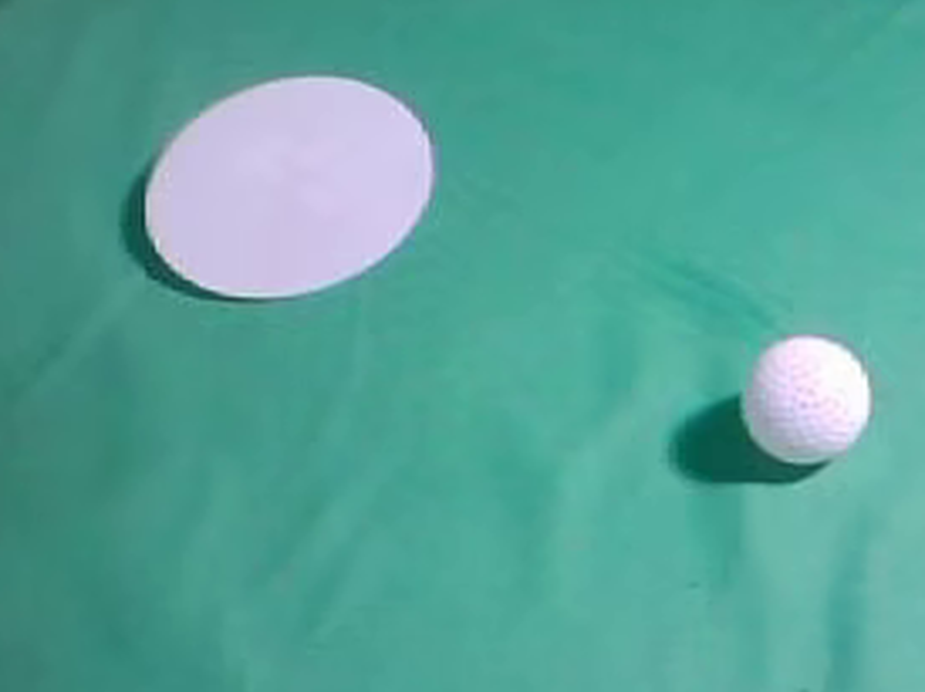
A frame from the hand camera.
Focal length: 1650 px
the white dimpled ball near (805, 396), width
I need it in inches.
1.5 in.
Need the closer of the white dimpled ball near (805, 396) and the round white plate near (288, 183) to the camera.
The white dimpled ball.
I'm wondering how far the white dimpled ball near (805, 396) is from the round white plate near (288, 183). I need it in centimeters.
27.6 cm.
